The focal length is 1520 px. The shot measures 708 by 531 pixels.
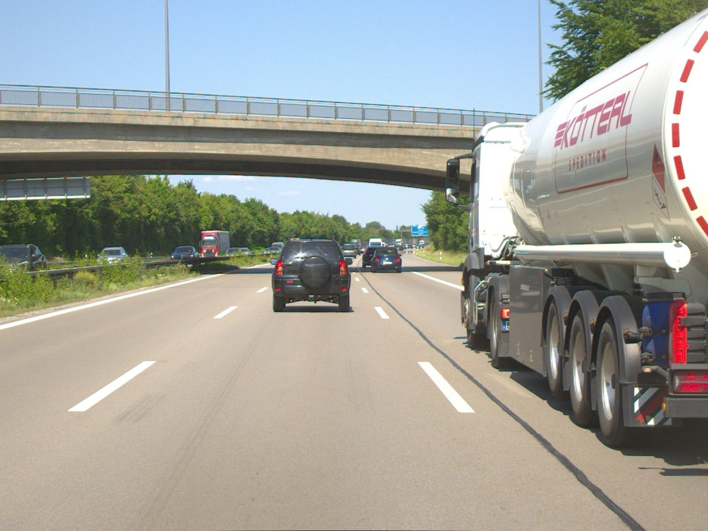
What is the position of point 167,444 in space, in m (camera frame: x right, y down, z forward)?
(-1.43, 1.36, 11.61)

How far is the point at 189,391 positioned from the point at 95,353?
213 inches

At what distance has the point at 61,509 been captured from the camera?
28.6 ft

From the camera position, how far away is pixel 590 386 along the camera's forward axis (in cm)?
1273

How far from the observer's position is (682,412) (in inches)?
378

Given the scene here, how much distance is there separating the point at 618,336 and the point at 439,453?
1641 millimetres

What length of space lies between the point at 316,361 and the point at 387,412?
5907mm

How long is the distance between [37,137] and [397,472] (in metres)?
63.0

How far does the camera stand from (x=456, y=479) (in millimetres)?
10041

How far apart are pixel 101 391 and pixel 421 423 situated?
4.17 meters

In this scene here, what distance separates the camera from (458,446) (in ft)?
38.1

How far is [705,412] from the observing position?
9.63m

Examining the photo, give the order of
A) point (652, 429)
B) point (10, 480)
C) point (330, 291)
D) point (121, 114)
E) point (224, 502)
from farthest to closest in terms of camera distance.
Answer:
1. point (121, 114)
2. point (330, 291)
3. point (652, 429)
4. point (10, 480)
5. point (224, 502)

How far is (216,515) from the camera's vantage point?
8.55m

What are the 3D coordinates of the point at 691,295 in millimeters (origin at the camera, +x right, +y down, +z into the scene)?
(2167, 193, 9754)

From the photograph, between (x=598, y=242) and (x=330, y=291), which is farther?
(x=330, y=291)

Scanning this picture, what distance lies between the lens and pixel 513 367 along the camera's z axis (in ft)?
58.0

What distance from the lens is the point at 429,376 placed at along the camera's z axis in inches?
700

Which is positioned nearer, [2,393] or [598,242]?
[598,242]

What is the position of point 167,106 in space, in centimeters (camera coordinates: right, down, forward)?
(-935, -791, 7580)

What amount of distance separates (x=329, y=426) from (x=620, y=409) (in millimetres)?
2609

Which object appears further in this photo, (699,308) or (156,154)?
(156,154)

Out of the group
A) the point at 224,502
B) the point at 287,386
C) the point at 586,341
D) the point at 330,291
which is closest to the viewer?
the point at 224,502
